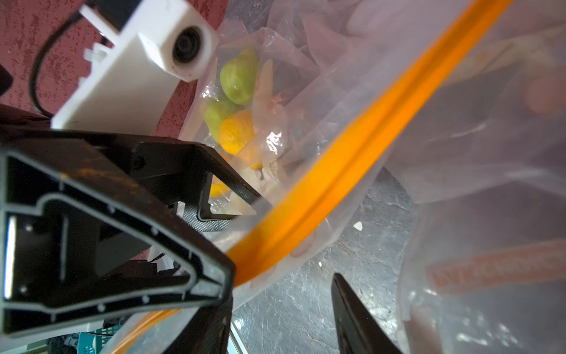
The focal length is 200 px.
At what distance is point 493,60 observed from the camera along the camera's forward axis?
0.500 ft

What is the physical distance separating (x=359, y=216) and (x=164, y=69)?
7.85 inches

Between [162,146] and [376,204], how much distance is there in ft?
0.62

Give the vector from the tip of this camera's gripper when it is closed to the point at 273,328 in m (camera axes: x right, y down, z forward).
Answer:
(-0.009, 0.141, 0.168)

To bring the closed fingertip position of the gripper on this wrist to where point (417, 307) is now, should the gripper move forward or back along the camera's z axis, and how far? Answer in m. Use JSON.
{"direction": "forward", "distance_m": 0.069}

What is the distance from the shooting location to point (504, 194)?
5.50 inches

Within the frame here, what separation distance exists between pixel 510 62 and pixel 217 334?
0.25 metres

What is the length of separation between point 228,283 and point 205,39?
0.11 meters

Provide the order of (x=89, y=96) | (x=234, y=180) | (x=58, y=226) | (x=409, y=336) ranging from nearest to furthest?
(x=58, y=226)
(x=89, y=96)
(x=234, y=180)
(x=409, y=336)

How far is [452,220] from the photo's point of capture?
6.18 inches

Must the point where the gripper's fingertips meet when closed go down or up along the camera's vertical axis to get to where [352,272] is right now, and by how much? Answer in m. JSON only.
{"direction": "down", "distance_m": 0.044}

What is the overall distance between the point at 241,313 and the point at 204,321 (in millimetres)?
287

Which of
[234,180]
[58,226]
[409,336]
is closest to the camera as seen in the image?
[58,226]

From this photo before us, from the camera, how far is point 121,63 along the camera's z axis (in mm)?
92

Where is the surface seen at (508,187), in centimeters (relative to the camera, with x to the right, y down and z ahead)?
(16.1, 0.9, 13.9)

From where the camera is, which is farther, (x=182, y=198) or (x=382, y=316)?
(x=382, y=316)

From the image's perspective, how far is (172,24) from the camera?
3.49 inches

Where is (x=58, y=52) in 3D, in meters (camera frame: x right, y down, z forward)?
(-0.449, -0.229, 0.402)

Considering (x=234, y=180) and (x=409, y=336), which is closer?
(x=234, y=180)

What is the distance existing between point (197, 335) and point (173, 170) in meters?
0.09

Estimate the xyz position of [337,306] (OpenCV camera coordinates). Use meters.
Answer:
(0.026, 0.055, 0.088)

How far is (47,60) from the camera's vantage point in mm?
396

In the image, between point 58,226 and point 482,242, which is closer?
point 58,226

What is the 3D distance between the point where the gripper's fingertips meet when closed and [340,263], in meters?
0.14

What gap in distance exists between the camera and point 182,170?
139 millimetres

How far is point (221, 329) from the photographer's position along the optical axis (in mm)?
84

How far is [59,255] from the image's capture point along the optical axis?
2.99 inches
